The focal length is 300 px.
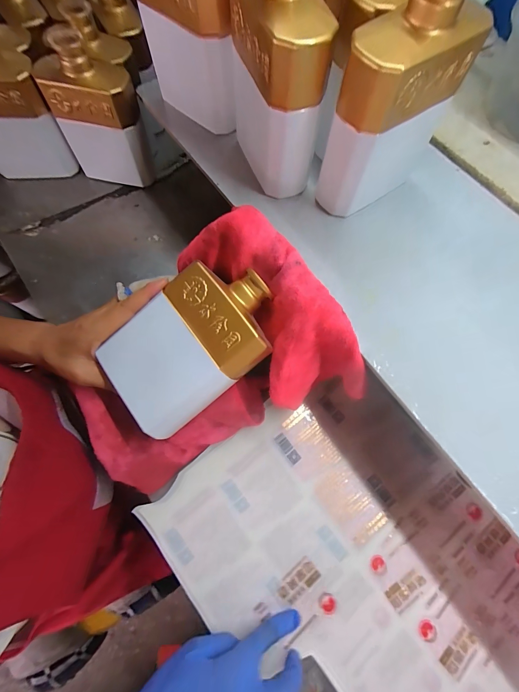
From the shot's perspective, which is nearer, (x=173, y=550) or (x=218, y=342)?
(x=218, y=342)

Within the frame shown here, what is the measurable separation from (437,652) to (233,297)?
403 mm

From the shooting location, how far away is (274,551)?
32.3 cm

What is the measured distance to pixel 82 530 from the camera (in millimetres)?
275

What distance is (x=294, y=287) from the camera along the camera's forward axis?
10.40 inches

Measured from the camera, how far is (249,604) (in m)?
0.305

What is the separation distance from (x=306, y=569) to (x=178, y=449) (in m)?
0.185

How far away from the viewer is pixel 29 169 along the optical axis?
1.567ft

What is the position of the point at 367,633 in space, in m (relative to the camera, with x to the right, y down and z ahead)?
(0.108, 0.289, 0.304)

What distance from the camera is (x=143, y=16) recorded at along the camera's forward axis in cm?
33.1

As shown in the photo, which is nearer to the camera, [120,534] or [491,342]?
[491,342]

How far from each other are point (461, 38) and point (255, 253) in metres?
0.201

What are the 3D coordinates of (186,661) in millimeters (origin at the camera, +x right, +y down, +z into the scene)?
(-61, 263, 253)

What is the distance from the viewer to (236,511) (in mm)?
332

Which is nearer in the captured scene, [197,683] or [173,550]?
[197,683]

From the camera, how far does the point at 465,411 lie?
12.73 inches

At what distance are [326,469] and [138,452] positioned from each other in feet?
0.684

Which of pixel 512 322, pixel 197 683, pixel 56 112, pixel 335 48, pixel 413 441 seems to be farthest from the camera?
pixel 56 112

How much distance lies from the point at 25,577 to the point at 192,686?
158 mm

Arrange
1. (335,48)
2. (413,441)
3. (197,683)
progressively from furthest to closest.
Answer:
(413,441)
(335,48)
(197,683)

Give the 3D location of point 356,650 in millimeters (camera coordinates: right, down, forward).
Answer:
(96, 301, 298)

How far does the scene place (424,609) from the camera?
312 mm

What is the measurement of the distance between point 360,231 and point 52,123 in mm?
453
